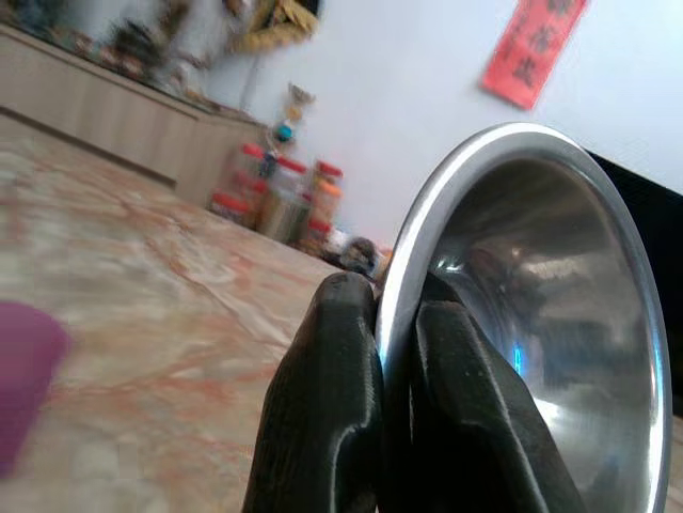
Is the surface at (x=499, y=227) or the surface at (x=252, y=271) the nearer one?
the surface at (x=499, y=227)
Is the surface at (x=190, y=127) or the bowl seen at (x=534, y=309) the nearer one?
the bowl seen at (x=534, y=309)
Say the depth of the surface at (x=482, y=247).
14.4 cm
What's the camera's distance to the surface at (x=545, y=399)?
15.2 cm
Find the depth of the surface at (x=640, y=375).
14.2 cm
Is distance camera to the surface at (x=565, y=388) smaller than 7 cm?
nope
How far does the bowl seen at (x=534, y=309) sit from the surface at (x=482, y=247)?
3.1 cm
